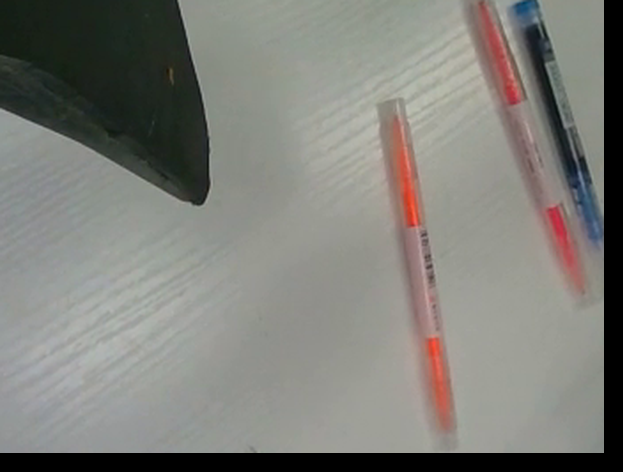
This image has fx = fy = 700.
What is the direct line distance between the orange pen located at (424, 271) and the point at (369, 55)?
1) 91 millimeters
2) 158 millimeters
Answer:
1)
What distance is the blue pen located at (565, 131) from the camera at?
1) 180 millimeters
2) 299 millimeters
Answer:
2)
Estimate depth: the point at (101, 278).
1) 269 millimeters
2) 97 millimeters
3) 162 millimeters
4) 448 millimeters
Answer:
1)
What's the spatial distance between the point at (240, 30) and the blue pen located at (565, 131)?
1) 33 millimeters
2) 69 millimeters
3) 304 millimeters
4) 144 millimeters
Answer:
4)
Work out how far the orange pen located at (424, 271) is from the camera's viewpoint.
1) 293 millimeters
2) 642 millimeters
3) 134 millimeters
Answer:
1)
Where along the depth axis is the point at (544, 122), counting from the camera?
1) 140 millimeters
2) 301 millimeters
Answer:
2)
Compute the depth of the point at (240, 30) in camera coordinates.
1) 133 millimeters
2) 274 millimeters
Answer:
2)
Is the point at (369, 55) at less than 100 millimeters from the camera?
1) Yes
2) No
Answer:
2)
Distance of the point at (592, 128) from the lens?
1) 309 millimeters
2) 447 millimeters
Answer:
1)
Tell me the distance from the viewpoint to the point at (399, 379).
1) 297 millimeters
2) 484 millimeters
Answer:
1)
